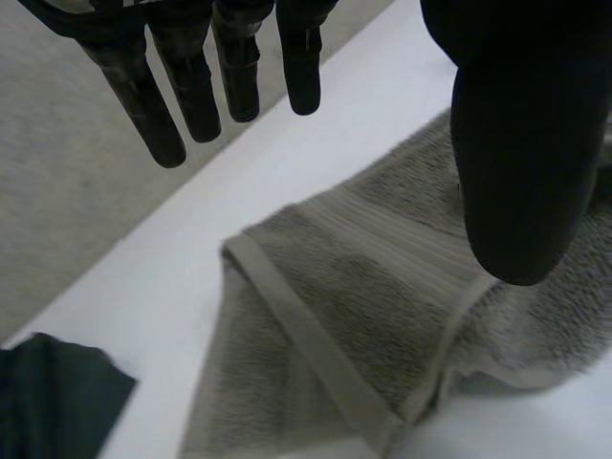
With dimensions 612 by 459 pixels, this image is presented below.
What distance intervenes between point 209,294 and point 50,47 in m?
0.461

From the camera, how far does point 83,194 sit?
1.895ft

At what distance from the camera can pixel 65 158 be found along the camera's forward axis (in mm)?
555

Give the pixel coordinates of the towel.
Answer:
(362, 287)

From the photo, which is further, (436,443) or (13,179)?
(13,179)

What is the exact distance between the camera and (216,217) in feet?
1.487

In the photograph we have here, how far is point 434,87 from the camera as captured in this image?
39.6cm

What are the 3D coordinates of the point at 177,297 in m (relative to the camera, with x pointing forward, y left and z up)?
(0.356, 0.123, -0.062)

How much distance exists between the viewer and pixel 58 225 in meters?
0.565

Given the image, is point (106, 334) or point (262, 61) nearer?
point (106, 334)

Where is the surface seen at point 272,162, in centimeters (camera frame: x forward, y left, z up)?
(49.0, 4.5, 9.2)

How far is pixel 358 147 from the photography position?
383mm

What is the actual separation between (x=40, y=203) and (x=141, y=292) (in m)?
0.273

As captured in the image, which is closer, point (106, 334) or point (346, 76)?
point (106, 334)

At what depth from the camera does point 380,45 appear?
644 mm

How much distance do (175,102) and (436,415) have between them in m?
0.618

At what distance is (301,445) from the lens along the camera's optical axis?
7.09 inches

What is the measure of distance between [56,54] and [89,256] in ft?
0.981
